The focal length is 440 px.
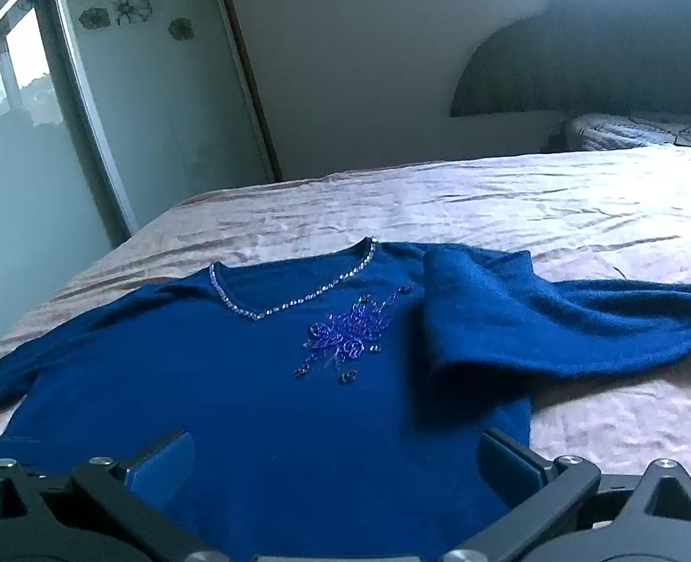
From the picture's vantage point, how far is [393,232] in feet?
1.602

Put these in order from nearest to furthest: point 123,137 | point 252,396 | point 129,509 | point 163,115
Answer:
1. point 129,509
2. point 252,396
3. point 123,137
4. point 163,115

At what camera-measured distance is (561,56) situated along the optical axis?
1.201 metres

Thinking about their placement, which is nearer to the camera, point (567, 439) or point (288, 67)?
point (567, 439)

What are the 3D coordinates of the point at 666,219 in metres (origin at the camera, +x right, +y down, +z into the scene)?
(0.341, -0.076, 0.375)

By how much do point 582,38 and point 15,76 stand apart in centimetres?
163.2

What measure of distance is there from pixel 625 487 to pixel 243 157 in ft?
5.515

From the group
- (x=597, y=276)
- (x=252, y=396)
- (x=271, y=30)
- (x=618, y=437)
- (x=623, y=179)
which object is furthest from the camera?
(x=271, y=30)

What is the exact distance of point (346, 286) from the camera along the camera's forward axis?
0.390 m

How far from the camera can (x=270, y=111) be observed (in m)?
1.672

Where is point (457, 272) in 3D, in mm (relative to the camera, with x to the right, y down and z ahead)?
(80, -7, 309)

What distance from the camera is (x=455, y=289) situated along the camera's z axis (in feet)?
0.961

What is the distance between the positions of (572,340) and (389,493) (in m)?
0.149

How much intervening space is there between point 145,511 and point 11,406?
408 mm

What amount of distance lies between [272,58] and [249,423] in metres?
1.632

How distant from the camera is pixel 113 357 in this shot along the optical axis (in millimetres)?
366

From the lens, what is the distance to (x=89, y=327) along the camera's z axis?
1.437 ft

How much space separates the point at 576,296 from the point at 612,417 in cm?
11.6

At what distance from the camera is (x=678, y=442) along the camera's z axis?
0.534 ft

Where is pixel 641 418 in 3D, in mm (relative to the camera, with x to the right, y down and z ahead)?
(156, 67, 185)

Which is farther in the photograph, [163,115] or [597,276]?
[163,115]

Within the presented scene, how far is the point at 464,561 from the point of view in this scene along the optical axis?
0.053 meters

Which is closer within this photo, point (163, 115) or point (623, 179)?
point (623, 179)
